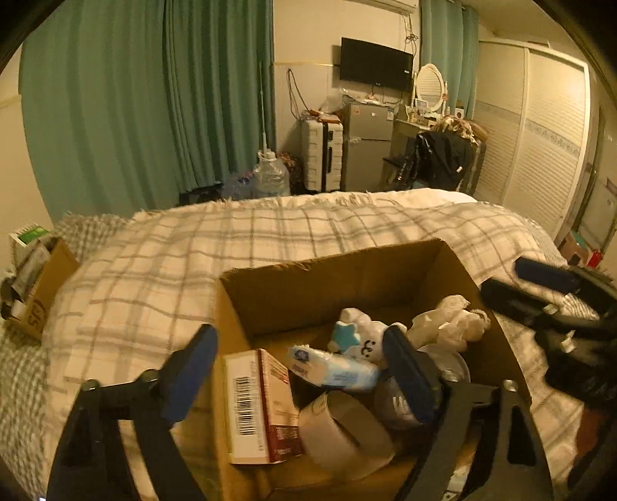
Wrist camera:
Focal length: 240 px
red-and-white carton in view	1
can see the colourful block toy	0
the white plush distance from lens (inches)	8.3
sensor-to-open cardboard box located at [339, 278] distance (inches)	8.3
